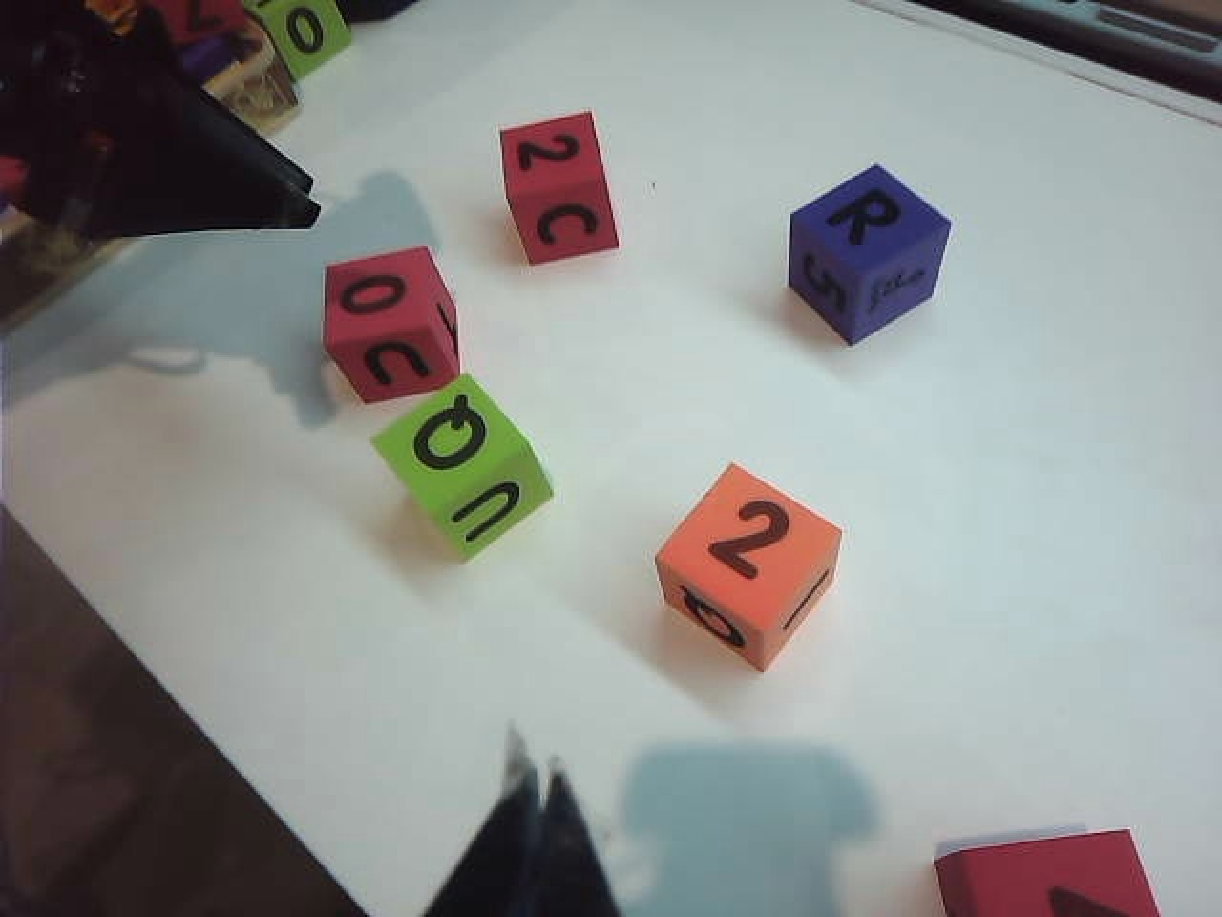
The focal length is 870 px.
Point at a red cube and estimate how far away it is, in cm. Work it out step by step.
Location: (558, 195)
Edges: (542, 122), (570, 255)
Size in the image = sqrt((570 - 542)^2 + (255 - 122)^2) = 136 px
Actual size ≈ 6.9 cm
Distance from the camera = focal length * actual size / size in the image = 870 * 6.9 / 136 = 44.1 cm
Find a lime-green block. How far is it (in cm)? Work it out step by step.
Location: (461, 457)
Edges: (421, 405), (511, 524)
Size in the image = sqrt((511 - 421)^2 + (524 - 405)^2) = 149 px
Actual size ≈ 6.6 cm
Distance from the camera = focal length * actual size / size in the image = 870 * 6.6 / 149 = 38.5 cm
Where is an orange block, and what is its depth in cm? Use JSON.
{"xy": [749, 562], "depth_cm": 32.1}
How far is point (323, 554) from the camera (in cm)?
40.5
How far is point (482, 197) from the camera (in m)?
0.510
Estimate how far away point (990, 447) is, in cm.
38.6
